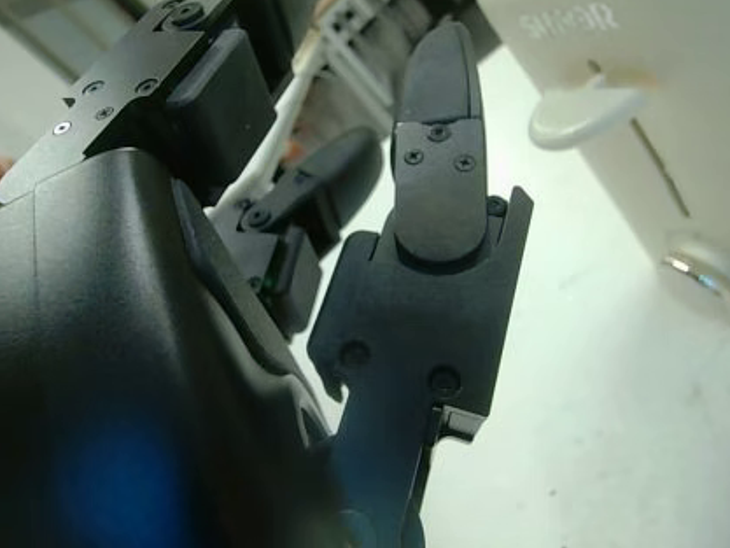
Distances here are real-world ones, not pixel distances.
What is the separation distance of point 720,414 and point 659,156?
0.366ft

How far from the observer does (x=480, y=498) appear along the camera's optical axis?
257 mm

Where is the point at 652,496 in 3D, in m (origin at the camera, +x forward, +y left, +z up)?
(0.210, -0.113, -0.088)

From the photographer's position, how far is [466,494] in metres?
0.26

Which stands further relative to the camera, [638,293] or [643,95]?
[638,293]

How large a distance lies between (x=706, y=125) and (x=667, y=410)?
0.13 m

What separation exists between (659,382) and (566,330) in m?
0.06

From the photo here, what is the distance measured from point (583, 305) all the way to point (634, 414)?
0.07m

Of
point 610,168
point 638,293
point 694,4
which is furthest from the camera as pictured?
point 638,293

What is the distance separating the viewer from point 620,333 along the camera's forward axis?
26.4cm

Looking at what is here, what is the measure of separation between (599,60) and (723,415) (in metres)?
0.15

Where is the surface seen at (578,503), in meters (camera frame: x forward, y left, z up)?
(0.226, -0.091, -0.098)

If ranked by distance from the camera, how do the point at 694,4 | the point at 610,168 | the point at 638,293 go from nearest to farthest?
1. the point at 694,4
2. the point at 610,168
3. the point at 638,293

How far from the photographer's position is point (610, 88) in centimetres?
16.1

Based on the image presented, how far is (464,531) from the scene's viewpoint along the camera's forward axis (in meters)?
0.25

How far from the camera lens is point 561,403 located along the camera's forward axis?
261mm

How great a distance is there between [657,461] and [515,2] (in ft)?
0.60

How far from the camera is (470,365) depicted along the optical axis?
3.04 inches

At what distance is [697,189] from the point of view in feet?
0.57

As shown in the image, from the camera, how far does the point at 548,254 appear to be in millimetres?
330

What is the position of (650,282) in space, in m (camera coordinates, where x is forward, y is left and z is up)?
(0.271, -0.144, -0.005)

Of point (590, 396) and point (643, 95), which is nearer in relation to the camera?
point (643, 95)

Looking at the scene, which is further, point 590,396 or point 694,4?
point 590,396
